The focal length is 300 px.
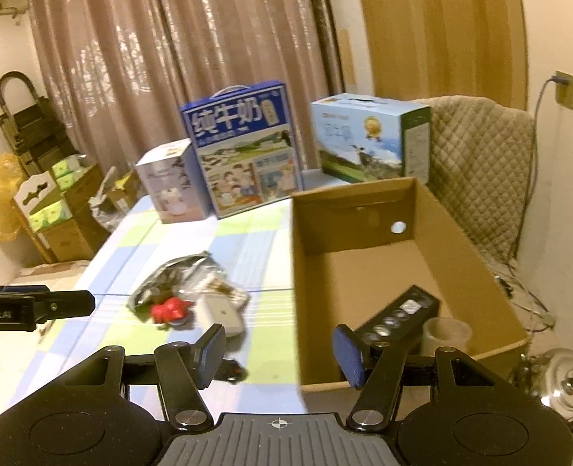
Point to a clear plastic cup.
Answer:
(447, 334)

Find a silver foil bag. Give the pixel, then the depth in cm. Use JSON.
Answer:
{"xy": [171, 274], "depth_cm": 52.5}

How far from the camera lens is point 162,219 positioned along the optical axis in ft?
2.479

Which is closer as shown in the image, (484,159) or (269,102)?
(269,102)

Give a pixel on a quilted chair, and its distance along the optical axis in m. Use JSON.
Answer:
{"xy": [477, 153], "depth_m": 0.708}

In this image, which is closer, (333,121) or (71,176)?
(333,121)

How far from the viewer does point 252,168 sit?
68.0 centimetres

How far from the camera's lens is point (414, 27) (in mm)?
595

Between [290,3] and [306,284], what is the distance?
4.685 ft

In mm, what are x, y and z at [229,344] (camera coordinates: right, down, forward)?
(-84, 164, 422)

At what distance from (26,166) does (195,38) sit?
4.183 ft

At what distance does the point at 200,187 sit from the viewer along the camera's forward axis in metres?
0.716

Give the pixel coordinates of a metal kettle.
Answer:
(561, 379)

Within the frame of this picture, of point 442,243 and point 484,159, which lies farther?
point 484,159

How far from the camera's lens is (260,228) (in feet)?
2.170

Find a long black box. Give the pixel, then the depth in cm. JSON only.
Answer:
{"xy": [396, 322], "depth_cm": 30.2}

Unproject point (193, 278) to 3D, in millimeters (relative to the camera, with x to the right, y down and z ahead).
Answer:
(-158, 75, 492)

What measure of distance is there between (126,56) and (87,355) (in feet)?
5.504

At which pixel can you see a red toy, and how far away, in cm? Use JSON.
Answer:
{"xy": [169, 308], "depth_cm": 45.2}

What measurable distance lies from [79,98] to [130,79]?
0.447m

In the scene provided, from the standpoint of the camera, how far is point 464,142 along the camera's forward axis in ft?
2.291

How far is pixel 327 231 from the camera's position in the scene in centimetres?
52.3

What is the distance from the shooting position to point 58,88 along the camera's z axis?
1483 millimetres
